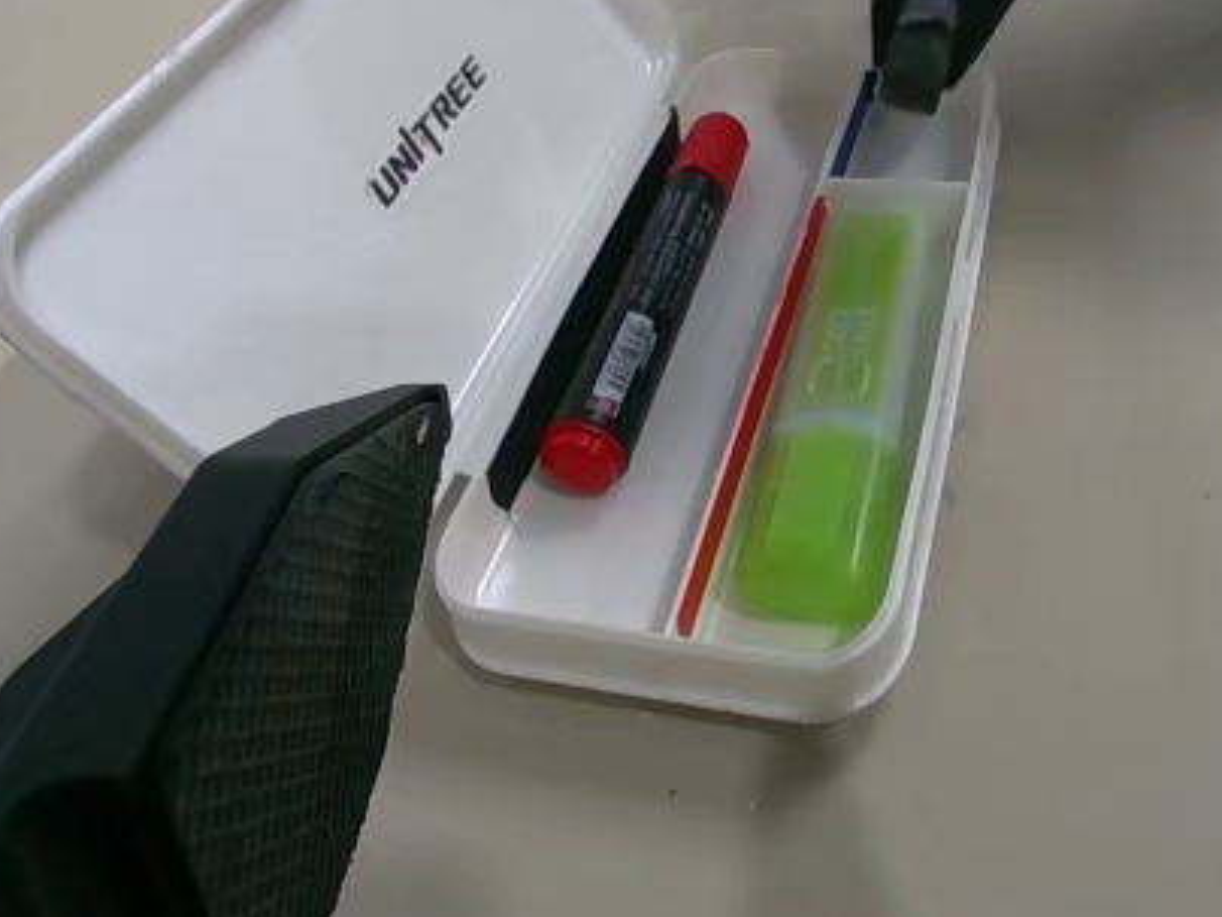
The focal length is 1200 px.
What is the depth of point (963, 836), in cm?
19.3
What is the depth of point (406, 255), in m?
0.23
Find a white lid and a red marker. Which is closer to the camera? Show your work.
White lid: pixel (207, 264), depth ≈ 20.1 cm
Red marker: pixel (588, 443), depth ≈ 23.4 cm
Comparison: 20.1 < 23.4
Closer to the camera: white lid
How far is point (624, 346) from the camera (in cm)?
25.0
